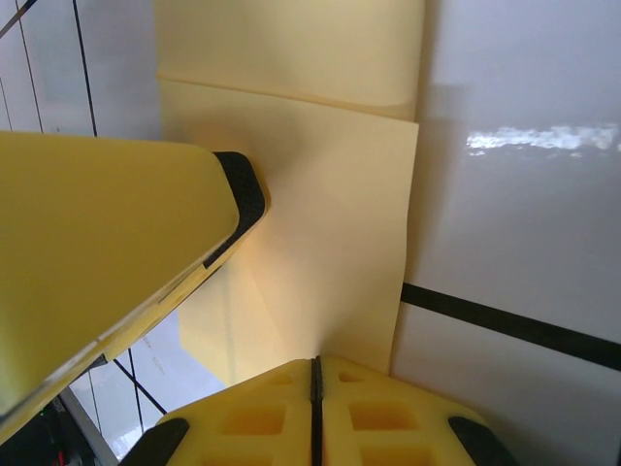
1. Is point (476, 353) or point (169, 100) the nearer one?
Point (476, 353)
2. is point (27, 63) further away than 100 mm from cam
Yes
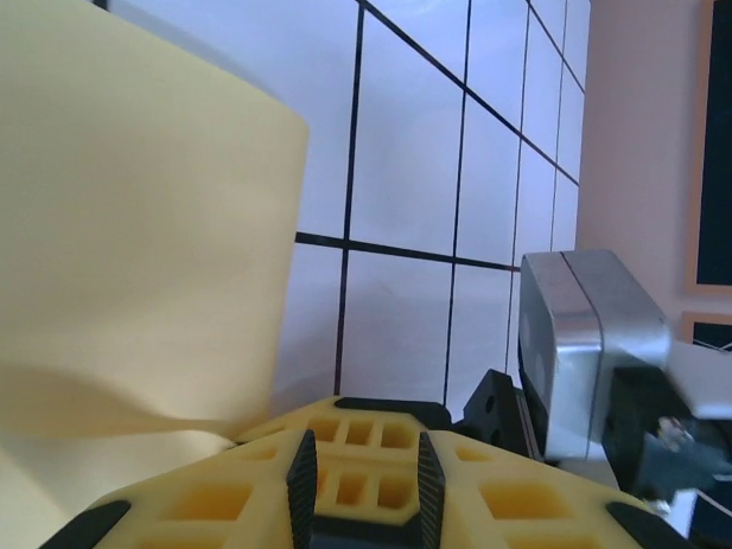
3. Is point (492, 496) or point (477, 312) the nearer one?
Point (492, 496)
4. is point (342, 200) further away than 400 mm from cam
No
